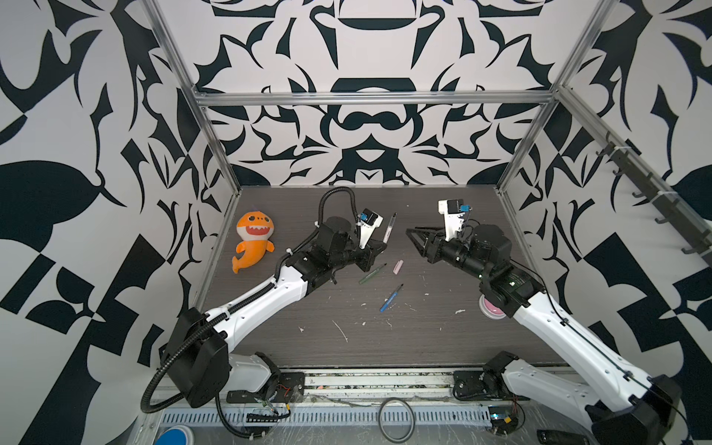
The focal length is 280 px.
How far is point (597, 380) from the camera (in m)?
0.42
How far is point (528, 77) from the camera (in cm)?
93.7
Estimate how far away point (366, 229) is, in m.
0.69
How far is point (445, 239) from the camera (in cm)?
61.9
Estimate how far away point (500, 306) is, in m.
0.52
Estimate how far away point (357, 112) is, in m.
1.03
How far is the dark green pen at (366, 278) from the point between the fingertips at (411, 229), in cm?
32.7
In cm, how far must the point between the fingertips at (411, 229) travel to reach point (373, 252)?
11.5
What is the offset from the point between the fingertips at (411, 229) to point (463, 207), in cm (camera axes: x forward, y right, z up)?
-9.5, 9.4, 5.2
